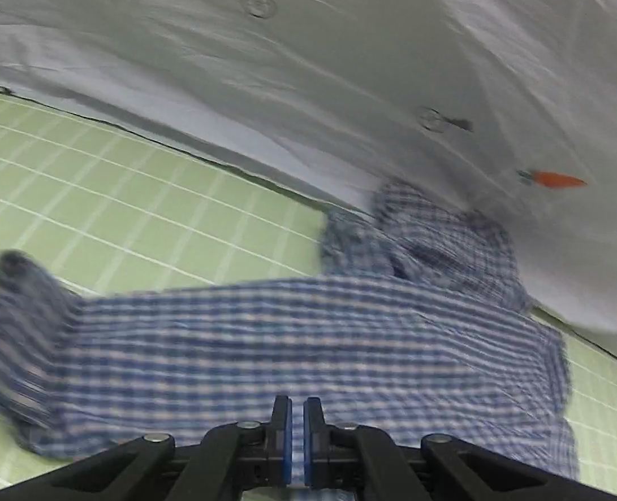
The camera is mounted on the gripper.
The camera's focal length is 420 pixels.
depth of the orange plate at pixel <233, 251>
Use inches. not in frame
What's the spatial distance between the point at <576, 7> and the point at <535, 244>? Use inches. 10.8 in
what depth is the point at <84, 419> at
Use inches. 7.2 in
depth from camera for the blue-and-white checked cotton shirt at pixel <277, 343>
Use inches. 9.7 in
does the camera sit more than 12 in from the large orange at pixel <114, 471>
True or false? no large orange visible
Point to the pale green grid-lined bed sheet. <102, 189>
